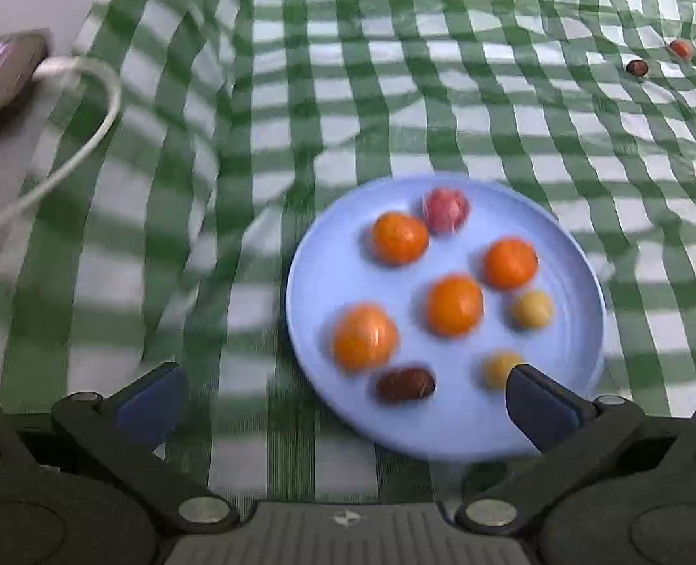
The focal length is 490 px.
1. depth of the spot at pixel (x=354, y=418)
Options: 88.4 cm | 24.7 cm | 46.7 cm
24.7 cm
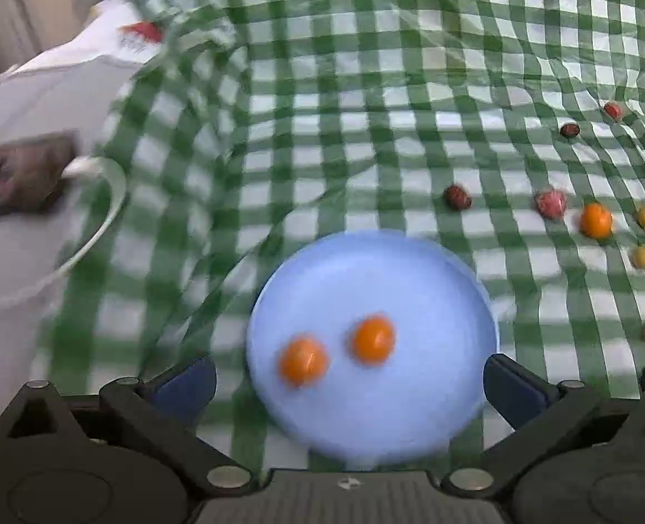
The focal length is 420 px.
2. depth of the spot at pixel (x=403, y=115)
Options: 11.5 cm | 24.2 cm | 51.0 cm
51.0 cm
